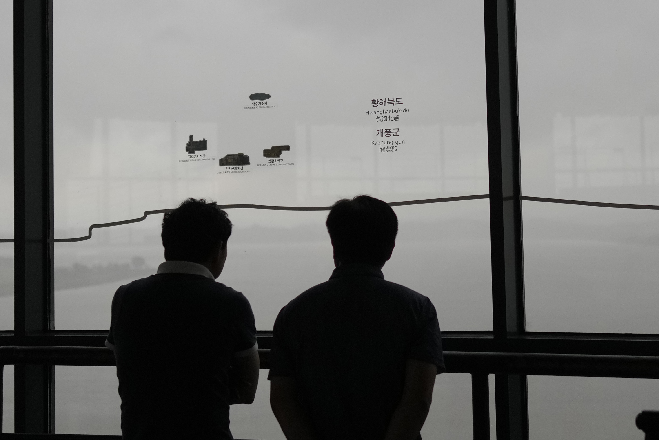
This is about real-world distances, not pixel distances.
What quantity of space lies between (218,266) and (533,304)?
1.06m

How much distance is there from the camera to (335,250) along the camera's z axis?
7.59ft

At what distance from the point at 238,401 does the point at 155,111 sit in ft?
4.52

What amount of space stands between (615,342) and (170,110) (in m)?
1.68

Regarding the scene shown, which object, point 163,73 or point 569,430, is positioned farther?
point 163,73

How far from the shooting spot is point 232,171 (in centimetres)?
349

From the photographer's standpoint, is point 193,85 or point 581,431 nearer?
point 581,431

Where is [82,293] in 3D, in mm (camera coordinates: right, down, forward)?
(-865, 260, 3595)

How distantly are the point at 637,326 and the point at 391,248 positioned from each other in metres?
1.04

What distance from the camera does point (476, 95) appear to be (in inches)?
126

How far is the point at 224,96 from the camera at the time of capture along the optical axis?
3501 mm

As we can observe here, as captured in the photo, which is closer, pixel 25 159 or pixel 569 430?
pixel 569 430

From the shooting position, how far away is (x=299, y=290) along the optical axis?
348cm

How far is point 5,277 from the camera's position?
12.2 ft

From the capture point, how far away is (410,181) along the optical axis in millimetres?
3269

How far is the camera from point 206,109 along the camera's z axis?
3.52m

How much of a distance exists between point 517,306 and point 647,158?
585mm

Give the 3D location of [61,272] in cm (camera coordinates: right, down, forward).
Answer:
(-94, 19, 361)

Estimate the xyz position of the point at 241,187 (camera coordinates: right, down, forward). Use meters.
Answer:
(-0.30, -0.11, 3.48)

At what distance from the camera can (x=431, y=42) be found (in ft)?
10.7

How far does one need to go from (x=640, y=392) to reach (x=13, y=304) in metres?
2.16
